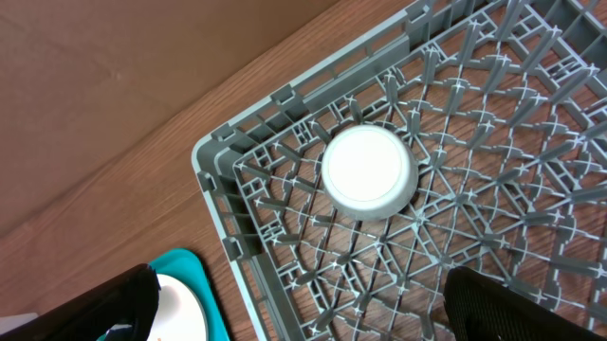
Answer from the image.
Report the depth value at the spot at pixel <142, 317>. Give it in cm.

About 8.7 centimetres from the camera.

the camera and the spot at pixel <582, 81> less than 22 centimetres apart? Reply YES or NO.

NO

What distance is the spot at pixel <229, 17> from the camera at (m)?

The spot at pixel <229, 17> sits about 0.439 metres away.

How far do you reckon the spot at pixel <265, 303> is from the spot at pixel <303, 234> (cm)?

~10.8 centimetres

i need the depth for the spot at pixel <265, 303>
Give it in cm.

Estimated at 37.2 centimetres.

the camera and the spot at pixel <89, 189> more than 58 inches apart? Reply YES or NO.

NO

